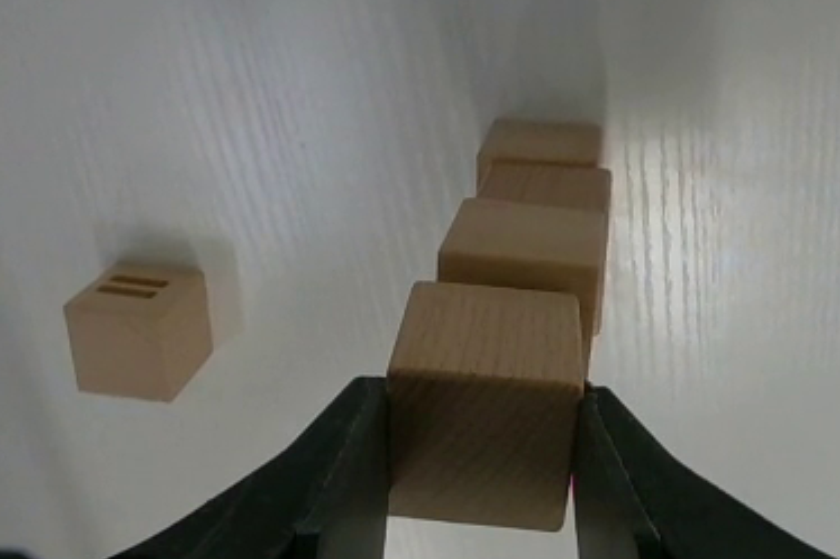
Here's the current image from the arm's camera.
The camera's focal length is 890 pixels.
If the photo were read like a map with north at the top, which of the smaller-looking block located at (140, 324) or the plain cube located at (513, 140) would be further south?
=> the smaller-looking block
Picture a shutter sliding down over the image from the top. Which gets covered first: the plain cube located at (513, 140) or the smaller-looking block located at (140, 324)?
=> the plain cube
If someone pokes the left side of the smaller-looking block located at (140, 324) from the camera's perspective, does it slide farther or closer with respect to the plain cube located at (513, 140)?
=> closer
If a detector's box for the smaller-looking block located at (140, 324) landed squarely on the plain cube located at (513, 140), is the box displaced to the left or right of where it belongs?
=> right
